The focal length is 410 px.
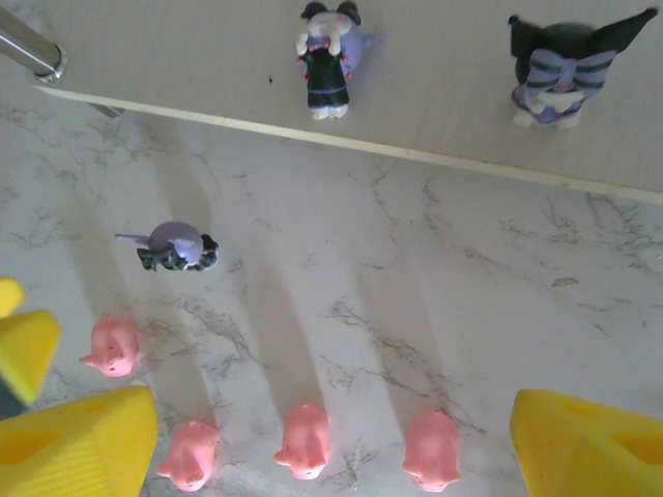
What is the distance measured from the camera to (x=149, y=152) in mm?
345

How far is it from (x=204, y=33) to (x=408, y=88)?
144mm

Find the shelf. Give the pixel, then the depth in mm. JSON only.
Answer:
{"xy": [435, 104], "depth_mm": 223}

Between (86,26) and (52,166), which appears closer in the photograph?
(86,26)

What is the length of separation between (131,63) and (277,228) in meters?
0.152

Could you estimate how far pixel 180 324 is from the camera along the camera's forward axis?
1.028 feet

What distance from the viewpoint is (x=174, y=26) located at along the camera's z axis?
276 millimetres

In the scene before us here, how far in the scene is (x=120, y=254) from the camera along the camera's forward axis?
0.337 m

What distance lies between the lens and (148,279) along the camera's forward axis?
12.86 inches

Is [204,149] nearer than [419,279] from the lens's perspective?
No

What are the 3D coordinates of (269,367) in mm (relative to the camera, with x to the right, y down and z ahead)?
(-44, 82, 291)

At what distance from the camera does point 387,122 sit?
0.228 metres

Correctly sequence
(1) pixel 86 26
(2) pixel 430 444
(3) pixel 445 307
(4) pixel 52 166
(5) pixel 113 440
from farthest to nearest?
1. (4) pixel 52 166
2. (1) pixel 86 26
3. (3) pixel 445 307
4. (2) pixel 430 444
5. (5) pixel 113 440

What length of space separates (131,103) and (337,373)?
0.233 m

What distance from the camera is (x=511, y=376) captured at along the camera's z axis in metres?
0.253

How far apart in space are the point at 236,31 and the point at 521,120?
0.605 feet

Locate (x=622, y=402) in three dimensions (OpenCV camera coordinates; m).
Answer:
(0.170, 0.088, 0.237)

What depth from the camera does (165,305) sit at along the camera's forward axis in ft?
1.047
